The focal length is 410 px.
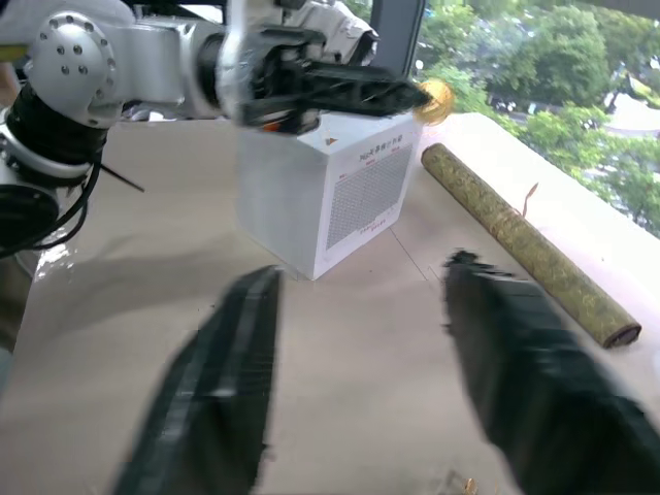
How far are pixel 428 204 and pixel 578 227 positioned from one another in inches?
8.15

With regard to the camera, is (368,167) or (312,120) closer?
(312,120)

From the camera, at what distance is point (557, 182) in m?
0.650

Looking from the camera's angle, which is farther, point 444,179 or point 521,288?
point 444,179

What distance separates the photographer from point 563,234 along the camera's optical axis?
540 mm

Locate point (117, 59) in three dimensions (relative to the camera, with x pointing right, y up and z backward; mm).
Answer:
(-121, 110, -240)

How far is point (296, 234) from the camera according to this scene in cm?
40.3

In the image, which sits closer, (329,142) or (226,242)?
(329,142)

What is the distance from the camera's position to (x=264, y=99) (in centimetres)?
23.2

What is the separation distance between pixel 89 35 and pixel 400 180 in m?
0.323

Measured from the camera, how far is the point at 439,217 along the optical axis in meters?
0.538

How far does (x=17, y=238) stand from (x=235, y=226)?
0.221m

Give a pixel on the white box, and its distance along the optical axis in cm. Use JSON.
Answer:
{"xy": [327, 193], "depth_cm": 35.9}

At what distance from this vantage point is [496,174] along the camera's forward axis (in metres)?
0.642

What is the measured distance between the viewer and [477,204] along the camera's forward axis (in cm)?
52.5

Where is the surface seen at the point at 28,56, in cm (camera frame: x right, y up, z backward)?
(-17.6, 11.3, -24.3)

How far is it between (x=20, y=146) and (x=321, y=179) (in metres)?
0.211

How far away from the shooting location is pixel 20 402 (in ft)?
0.973
